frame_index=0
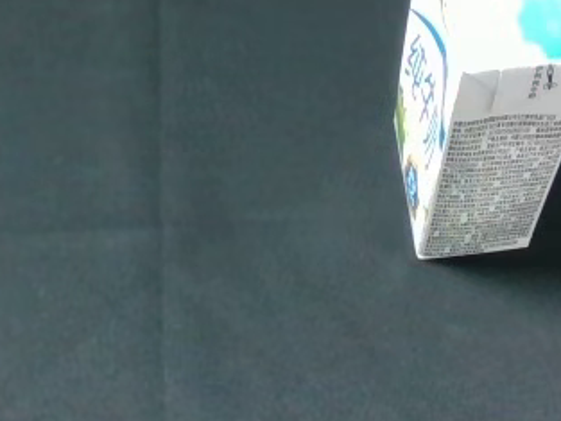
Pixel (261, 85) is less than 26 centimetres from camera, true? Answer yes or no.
No.
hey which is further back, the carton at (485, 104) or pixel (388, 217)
Pixel (388, 217).
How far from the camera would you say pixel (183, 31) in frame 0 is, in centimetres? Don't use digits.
Forty-six centimetres.
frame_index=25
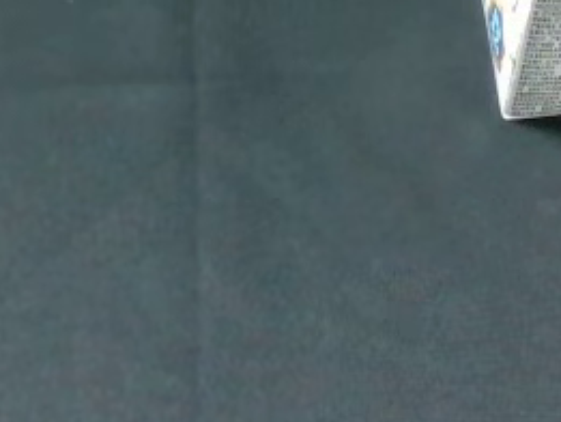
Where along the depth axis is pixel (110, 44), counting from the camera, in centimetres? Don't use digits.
Forty-two centimetres.
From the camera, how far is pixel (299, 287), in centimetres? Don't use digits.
Thirty-eight centimetres.
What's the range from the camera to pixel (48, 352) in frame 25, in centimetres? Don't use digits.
Thirty-eight centimetres.
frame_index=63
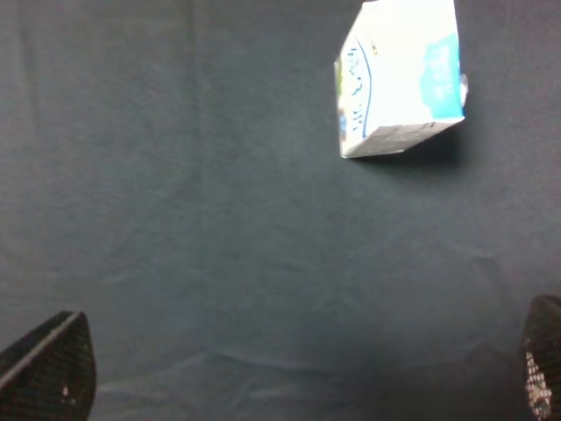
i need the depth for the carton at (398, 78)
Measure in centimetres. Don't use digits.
Twenty-six centimetres.
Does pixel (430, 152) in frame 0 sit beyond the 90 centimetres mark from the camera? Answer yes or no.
No.
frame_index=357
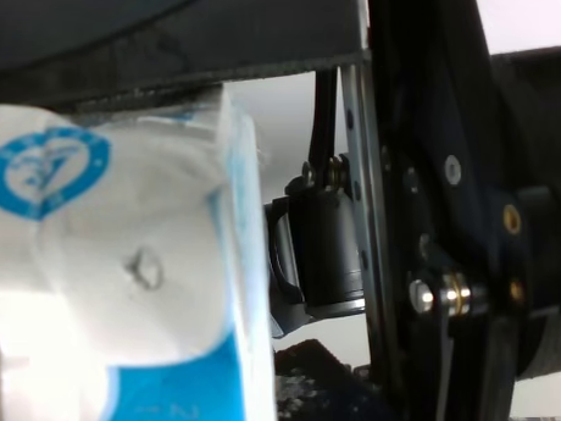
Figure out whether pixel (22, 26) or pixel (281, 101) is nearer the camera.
Pixel (22, 26).
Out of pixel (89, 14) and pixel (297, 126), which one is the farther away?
Pixel (297, 126).
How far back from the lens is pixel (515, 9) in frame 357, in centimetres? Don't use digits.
Seventy-two centimetres.
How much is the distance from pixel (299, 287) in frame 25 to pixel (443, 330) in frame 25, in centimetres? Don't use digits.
Four centimetres.
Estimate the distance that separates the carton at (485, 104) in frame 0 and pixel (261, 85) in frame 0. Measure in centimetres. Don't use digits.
Fourteen centimetres.
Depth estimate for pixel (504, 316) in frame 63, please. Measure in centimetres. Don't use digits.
Thirty-six centimetres.
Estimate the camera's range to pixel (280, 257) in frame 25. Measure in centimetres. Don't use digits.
Thirty-nine centimetres.
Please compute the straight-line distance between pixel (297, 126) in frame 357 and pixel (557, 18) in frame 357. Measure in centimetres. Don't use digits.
Twenty-seven centimetres.
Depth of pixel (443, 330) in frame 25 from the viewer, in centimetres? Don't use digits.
Thirty-seven centimetres.
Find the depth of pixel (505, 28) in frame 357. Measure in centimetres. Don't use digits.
Seventy-three centimetres.
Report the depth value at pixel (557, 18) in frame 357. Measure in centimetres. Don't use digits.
Seventy-one centimetres.
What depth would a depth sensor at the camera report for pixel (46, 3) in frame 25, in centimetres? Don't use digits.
Forty-three centimetres.
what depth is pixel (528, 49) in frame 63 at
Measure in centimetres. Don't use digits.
Thirty-six centimetres.
